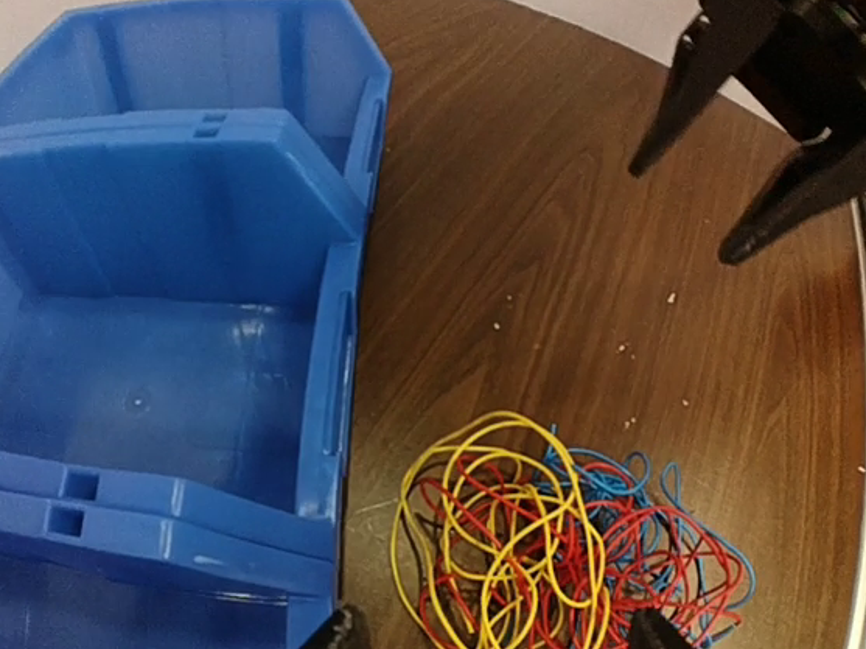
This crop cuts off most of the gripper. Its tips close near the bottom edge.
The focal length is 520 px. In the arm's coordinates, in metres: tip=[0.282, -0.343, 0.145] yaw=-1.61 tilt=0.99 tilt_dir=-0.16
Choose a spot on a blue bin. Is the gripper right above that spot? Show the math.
Blue bin: at (184, 148)
Going straight down, the gripper lands at: (441, 644)
Gap right in the picture ≈ -0.124 m
Gap up in the picture ≈ 0.158 m
Picture right, in the arm's axes = (cos(yaw), sin(yaw)) = (cos(-1.61), sin(-1.61)) = (-0.039, -0.999)
Picture up, in the arm's axes = (-sin(yaw), cos(yaw)) = (0.999, -0.039)
Move = gap right × picture right + gap up × picture up = -0.124 × (-0.039, -0.999) + 0.158 × (0.999, -0.039) = (0.163, 0.118) m
New position = tip + move = (0.282, -0.343) + (0.163, 0.118) = (0.445, -0.225) m
Distance to move = √(0.163² + 0.118²) = 0.201 m
Lined up (within 0.02 m)? 0.201 ≥ 0.02, so no
